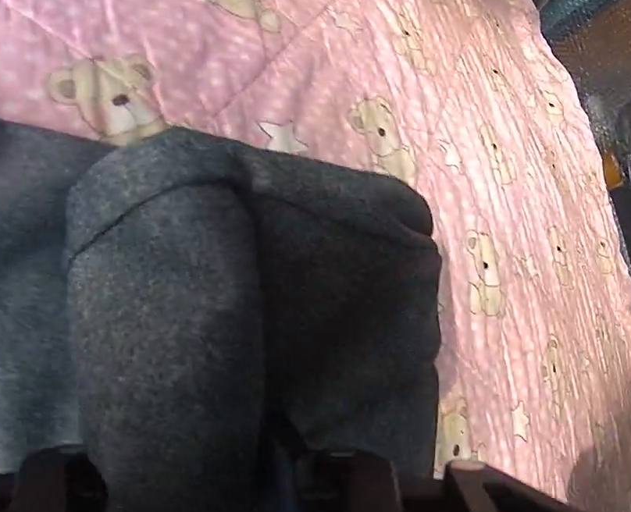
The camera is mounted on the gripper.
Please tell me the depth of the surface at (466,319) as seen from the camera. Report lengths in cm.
34.4 cm, roughly.
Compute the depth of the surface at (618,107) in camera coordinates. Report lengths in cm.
Its depth is about 92.4 cm.
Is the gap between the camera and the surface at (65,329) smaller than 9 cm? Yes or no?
No
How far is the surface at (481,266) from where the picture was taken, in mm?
Approximately 377 mm.
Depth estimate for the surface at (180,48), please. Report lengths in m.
The surface at (180,48) sits about 0.241 m away.
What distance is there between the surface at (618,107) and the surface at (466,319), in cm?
Roughly 80.3 cm.
